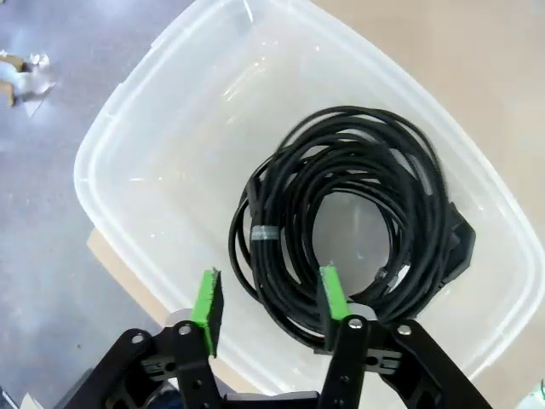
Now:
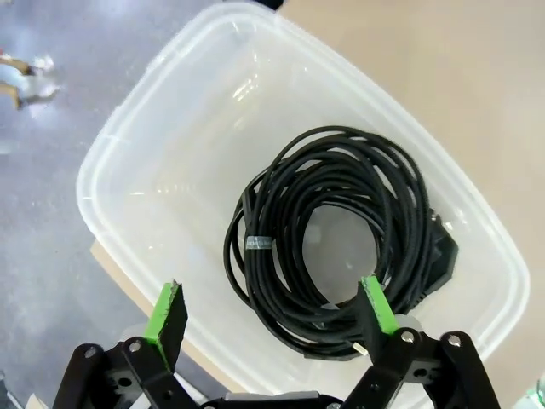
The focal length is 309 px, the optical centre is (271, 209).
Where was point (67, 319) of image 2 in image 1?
[63, 318]
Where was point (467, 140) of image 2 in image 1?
[477, 128]
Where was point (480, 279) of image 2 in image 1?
[491, 270]
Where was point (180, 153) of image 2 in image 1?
[183, 139]
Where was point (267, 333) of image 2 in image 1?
[276, 328]
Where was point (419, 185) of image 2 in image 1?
[436, 168]
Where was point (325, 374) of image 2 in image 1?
hidden
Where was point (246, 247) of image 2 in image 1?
[252, 238]
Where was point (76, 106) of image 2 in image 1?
[71, 102]
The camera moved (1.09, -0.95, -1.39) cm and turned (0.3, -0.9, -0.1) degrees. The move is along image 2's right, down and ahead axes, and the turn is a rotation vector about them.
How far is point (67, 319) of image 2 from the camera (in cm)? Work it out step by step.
Match in image 1: (63, 318)
Lens distortion: too large to triangulate
Depth ~ 146.3 cm
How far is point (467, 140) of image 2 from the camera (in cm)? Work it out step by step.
Match in image 1: (477, 128)
Lens distortion: too large to triangulate
Depth ~ 27.4 cm
